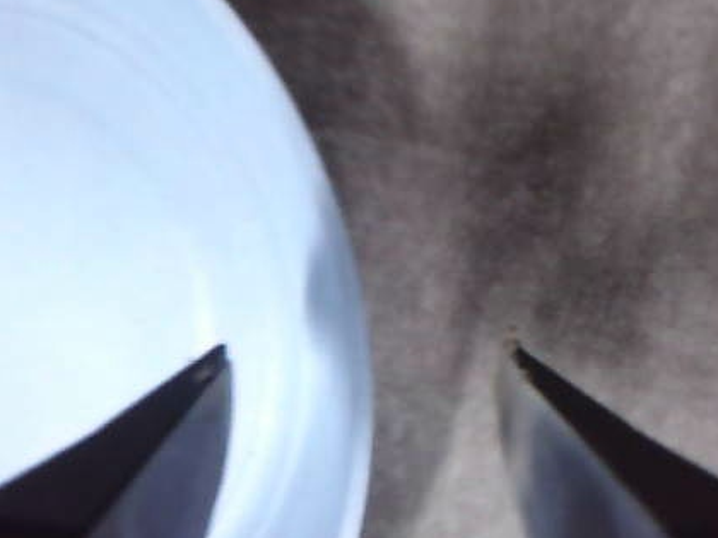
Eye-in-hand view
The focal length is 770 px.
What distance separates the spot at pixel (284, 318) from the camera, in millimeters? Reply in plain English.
The spot at pixel (284, 318) is at a depth of 151 mm.
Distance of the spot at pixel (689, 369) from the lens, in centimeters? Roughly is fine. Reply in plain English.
The spot at pixel (689, 369) has a depth from the camera of 13 cm.
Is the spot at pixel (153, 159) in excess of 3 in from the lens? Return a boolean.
true
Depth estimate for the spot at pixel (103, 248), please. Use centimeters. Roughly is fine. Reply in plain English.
From the viewpoint of this photo, the spot at pixel (103, 248) is 16 cm away.
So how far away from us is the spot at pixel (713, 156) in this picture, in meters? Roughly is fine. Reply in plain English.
The depth of the spot at pixel (713, 156) is 0.13 m.
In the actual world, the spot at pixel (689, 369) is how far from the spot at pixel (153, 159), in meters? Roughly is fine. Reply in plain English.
In the real scene, the spot at pixel (689, 369) and the spot at pixel (153, 159) are separated by 0.11 m, point to point.
